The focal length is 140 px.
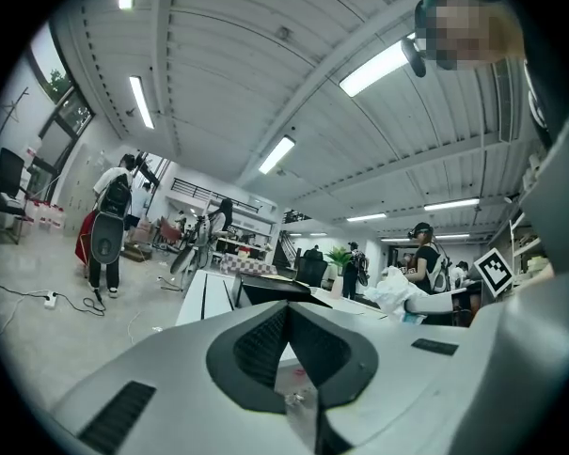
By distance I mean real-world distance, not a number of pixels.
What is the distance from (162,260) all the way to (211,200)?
2.043 meters

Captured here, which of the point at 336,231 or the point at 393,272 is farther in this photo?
the point at 336,231

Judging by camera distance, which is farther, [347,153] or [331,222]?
[331,222]

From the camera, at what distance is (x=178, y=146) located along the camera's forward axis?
2.887 meters

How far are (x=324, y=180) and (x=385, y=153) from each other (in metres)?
1.541

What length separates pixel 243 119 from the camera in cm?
202.3

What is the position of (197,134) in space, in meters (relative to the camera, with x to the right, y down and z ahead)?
(-1.882, -1.988, 2.491)

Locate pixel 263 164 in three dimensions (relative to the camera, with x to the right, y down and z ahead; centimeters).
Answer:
(-40.8, -121.4, 261.2)

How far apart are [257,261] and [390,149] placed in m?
2.905

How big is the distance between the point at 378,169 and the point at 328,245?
3.258m

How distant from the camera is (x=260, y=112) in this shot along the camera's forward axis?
1832 millimetres

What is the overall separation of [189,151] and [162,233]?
255.3 centimetres

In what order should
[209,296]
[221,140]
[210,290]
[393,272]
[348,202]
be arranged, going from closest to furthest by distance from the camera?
[393,272], [209,296], [210,290], [221,140], [348,202]

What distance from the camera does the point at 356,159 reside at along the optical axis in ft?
7.588

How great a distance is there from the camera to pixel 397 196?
293.4cm

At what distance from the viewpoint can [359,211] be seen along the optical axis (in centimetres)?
435.0

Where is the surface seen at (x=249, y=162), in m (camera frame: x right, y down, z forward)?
(-0.775, -1.440, 2.933)

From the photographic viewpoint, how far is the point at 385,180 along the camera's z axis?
8.500 feet

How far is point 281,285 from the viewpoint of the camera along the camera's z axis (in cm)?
49.0

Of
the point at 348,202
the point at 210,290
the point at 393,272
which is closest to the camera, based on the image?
the point at 393,272

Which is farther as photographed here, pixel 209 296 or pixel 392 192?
pixel 392 192

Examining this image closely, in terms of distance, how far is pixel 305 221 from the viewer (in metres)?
5.107

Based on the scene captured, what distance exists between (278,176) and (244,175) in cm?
92.4
